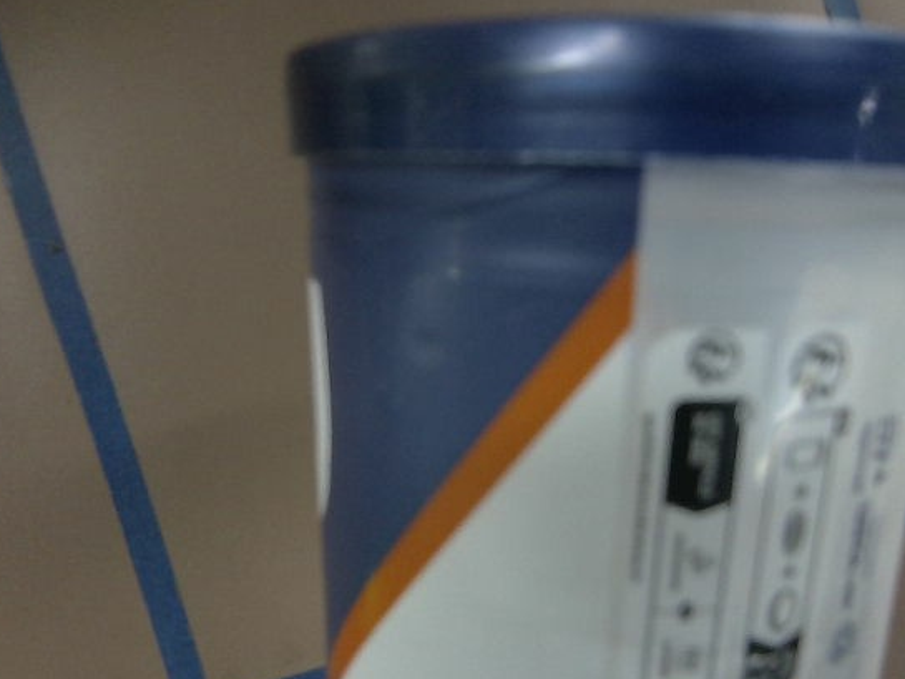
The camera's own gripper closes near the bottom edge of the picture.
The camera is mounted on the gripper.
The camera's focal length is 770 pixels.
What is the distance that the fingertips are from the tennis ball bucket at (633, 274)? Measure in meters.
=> 0.118 m
